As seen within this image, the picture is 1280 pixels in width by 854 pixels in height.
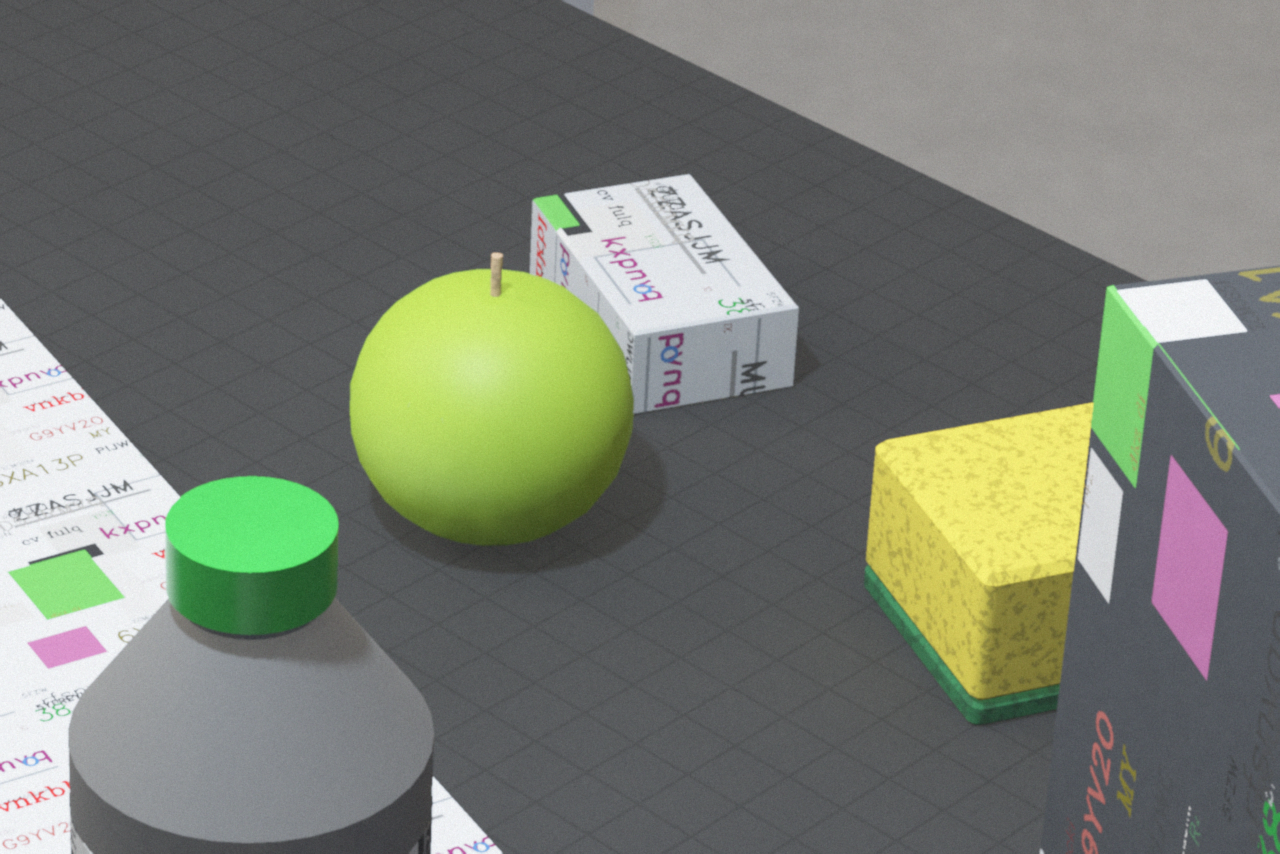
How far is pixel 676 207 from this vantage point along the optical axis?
1.129 meters

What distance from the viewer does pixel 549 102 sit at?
1.223 metres

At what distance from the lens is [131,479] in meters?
1.055

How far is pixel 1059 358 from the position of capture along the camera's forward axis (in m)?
1.122

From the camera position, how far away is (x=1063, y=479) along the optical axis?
1.001 m

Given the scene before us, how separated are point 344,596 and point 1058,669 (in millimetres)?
163

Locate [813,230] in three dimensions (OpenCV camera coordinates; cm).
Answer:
(4.5, -5.1, 117.0)

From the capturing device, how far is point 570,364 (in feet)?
3.310

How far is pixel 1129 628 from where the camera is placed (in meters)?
0.813

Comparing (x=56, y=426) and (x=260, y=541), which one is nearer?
(x=260, y=541)

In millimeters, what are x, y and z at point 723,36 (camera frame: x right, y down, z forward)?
(55, -256, 2948)

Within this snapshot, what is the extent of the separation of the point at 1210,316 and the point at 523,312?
0.252 metres

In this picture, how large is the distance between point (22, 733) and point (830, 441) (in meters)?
0.222

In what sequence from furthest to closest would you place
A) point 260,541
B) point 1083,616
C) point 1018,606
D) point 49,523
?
point 49,523, point 1018,606, point 1083,616, point 260,541

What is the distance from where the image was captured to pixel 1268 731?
75.8cm

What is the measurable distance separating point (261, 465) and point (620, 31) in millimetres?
246

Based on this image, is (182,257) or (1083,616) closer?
(1083,616)

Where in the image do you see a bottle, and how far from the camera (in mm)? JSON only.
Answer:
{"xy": [251, 700], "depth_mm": 776}
